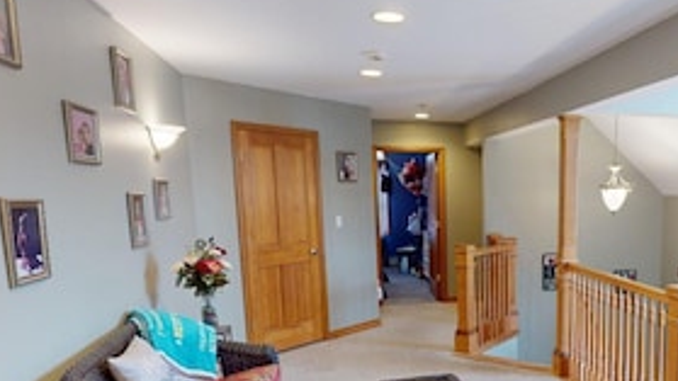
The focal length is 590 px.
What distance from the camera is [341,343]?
573 centimetres

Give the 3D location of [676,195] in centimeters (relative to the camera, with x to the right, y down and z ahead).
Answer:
(421, 0, 673)

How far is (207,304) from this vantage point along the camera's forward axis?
419cm

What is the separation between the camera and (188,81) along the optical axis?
5177mm

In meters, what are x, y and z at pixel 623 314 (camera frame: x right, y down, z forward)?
(1.76, 0.76, 3.34)

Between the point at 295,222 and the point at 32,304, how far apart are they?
11.2 feet

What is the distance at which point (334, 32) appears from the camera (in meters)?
3.57

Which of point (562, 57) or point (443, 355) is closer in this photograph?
point (562, 57)

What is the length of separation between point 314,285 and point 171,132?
2.25m

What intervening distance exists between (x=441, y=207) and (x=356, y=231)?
6.52ft

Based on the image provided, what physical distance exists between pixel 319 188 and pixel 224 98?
3.82 ft

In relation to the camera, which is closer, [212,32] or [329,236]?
[212,32]

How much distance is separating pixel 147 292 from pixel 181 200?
1.09 meters

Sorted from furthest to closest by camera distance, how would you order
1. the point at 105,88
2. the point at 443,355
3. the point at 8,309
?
the point at 443,355 > the point at 105,88 > the point at 8,309

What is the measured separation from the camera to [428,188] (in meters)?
9.32

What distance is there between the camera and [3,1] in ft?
8.44

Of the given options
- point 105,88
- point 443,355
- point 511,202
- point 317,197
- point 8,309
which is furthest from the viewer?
point 511,202

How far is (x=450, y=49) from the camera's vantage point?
12.5 ft

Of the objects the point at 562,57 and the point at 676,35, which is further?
the point at 562,57

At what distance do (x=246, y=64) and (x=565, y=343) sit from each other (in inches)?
120

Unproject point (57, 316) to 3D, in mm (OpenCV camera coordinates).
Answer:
(-1042, 525, 2689)

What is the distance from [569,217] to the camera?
440cm

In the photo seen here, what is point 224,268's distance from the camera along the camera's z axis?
4.07 m
